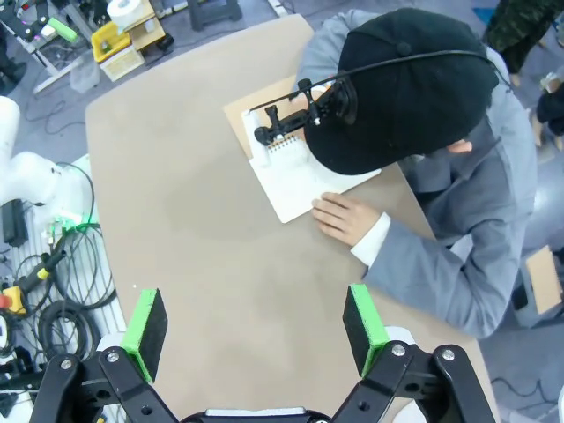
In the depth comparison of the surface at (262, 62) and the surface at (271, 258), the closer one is the surface at (271, 258).
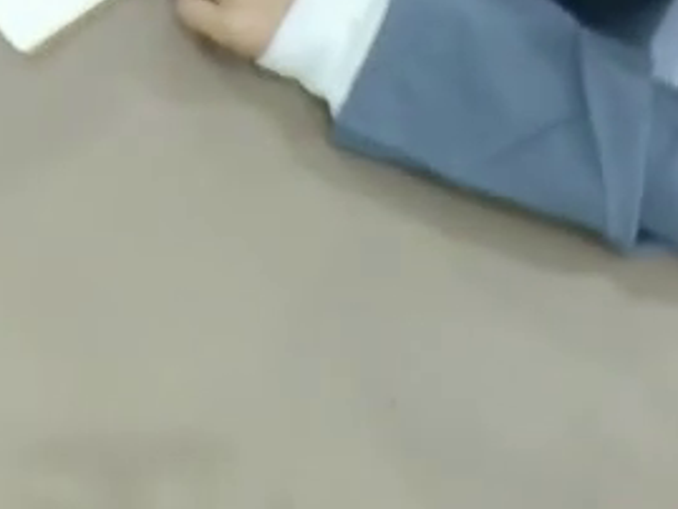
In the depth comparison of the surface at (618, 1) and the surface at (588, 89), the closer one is the surface at (588, 89).
